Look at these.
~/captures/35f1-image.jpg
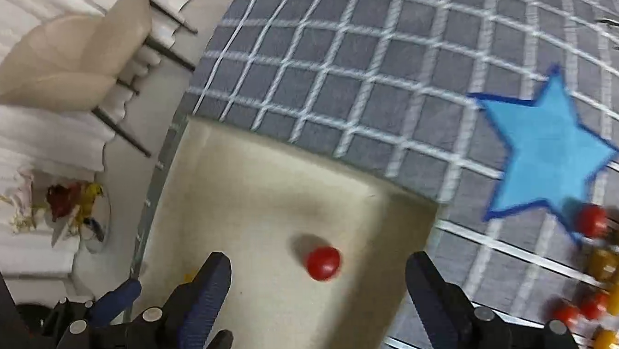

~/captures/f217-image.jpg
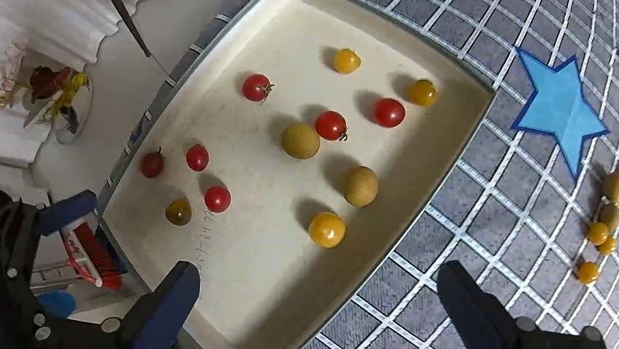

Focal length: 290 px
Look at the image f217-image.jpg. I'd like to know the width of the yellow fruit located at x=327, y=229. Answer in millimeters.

Roughly 24 mm.

